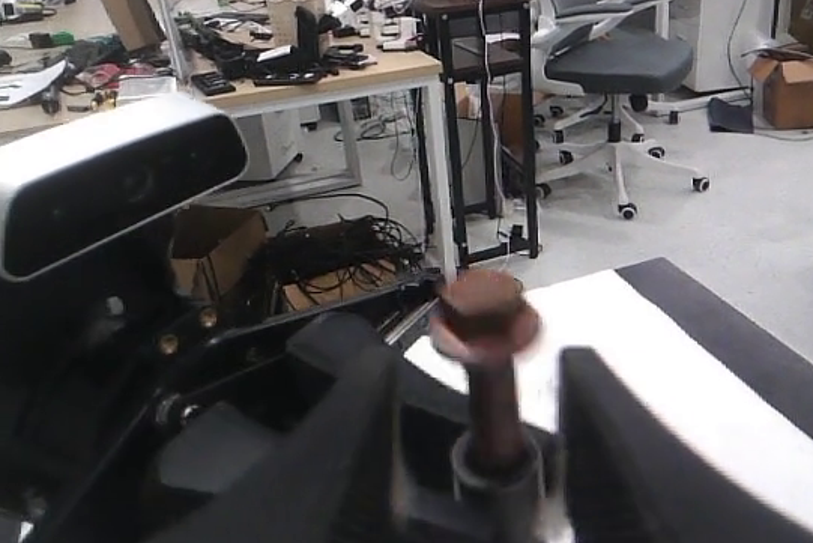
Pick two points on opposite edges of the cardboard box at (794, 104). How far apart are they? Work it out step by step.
True span: about 29.8 cm
Edge pixels: (794, 60), (794, 128)
Span in pixels = 128 - 60 = 68 px
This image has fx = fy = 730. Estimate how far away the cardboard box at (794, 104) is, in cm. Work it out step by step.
Distance = focal length * true span / span in pixels = 730 * 29.8 / 68 = 319.9 cm
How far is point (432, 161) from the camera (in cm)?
204.4
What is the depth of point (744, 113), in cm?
352.6
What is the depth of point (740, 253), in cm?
237.9
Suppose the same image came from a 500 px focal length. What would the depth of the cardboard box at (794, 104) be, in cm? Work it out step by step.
Distance = focal length * true span / span in pixels = 500 * 29.8 / 68 = 219.1 cm
